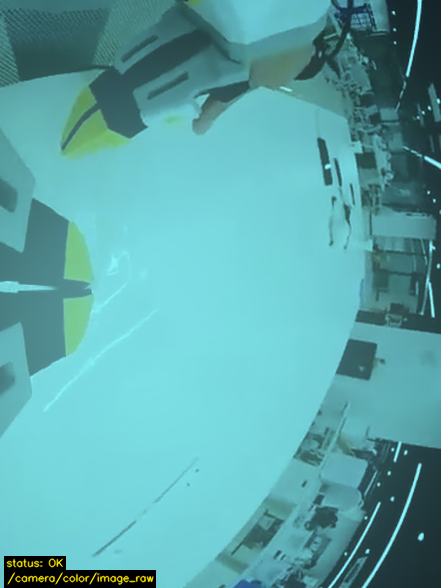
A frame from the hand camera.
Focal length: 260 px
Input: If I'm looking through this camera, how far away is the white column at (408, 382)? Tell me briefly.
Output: Maybe 194 centimeters.
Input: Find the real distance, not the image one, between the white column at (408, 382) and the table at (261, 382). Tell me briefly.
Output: Looks like 237 centimeters.
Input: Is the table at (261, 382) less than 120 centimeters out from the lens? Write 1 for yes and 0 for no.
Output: 1
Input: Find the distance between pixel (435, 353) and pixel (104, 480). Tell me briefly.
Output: ~303 centimeters
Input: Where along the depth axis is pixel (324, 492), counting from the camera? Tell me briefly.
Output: Roughly 260 centimeters.
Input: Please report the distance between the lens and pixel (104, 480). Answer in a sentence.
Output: That's 25 centimeters.
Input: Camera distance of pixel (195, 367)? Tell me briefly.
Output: Roughly 36 centimeters.
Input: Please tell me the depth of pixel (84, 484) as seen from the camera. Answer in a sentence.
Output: Pixel (84, 484) sits about 22 centimeters away.
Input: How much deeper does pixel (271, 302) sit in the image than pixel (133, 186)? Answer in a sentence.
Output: Pixel (271, 302) is farther by 26 centimeters.
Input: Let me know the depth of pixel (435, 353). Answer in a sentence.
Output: It's 198 centimeters away.
